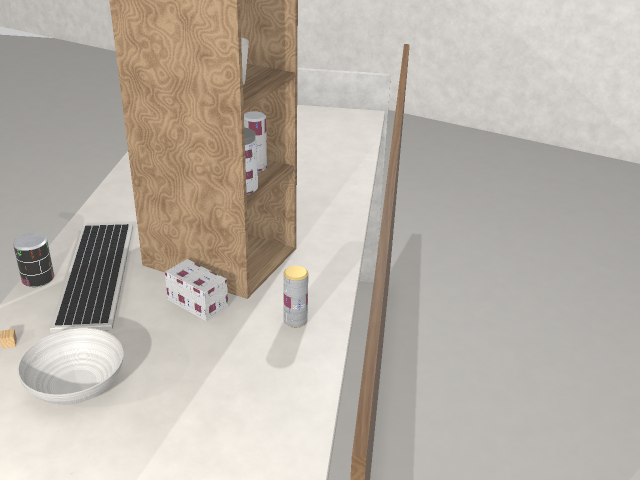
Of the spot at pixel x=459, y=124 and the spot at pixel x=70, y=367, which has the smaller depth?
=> The spot at pixel x=70, y=367
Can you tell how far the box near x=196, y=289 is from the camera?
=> 1.6 meters
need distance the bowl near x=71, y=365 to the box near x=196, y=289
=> 0.3 meters
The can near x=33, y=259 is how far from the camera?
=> 1.7 meters
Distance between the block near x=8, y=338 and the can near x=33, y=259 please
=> 0.2 meters
